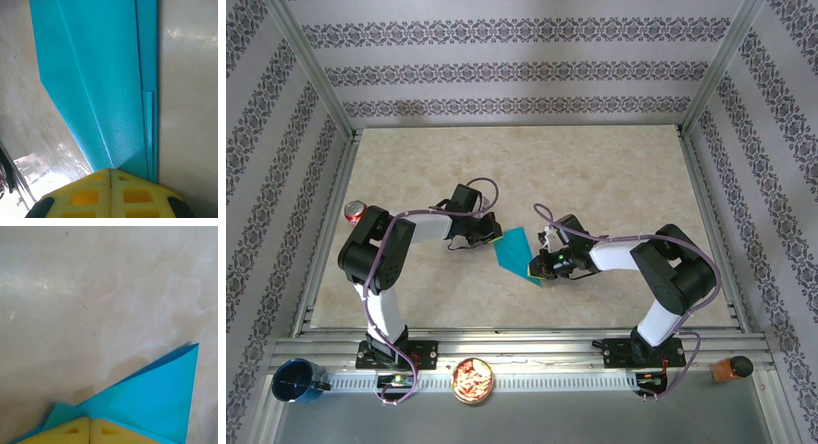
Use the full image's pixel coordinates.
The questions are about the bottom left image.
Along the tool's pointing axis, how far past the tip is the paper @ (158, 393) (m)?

approximately 0.027 m

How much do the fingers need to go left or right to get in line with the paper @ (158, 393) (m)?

0.032 m to the right

